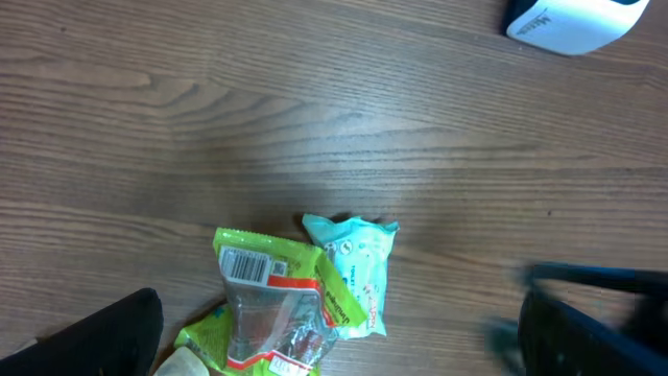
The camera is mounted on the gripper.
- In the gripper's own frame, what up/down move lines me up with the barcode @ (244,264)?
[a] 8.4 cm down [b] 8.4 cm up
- a
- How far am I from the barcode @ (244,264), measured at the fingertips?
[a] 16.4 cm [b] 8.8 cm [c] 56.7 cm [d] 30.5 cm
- a
